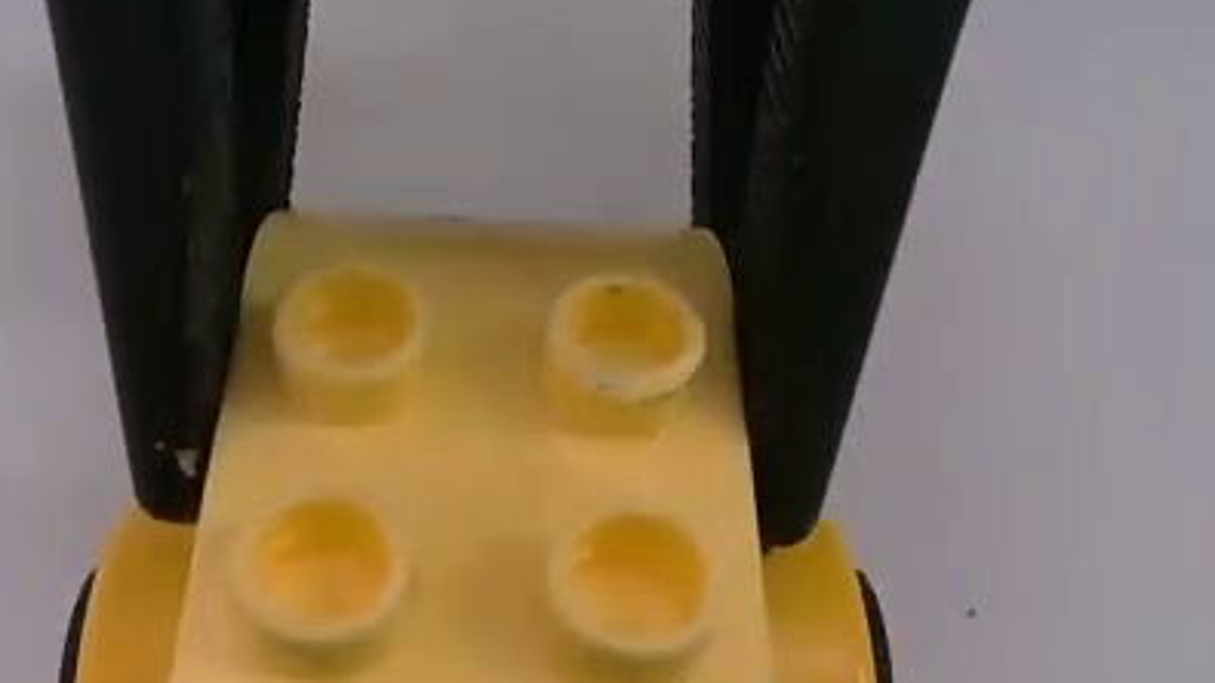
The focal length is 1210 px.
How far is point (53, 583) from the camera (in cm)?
12.4
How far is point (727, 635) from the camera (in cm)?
6.8
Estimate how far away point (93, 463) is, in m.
0.134
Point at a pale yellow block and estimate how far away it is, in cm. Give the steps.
Location: (466, 546)
Edges: (199, 522), (758, 545)
Apparent span = √((758 - 199)² + (545 - 522)²) = 559 px
Actual span ≈ 3.3 cm
Distance = focal length × actual span / apparent span = 1210 × 3.3 / 559 = 7.1 cm
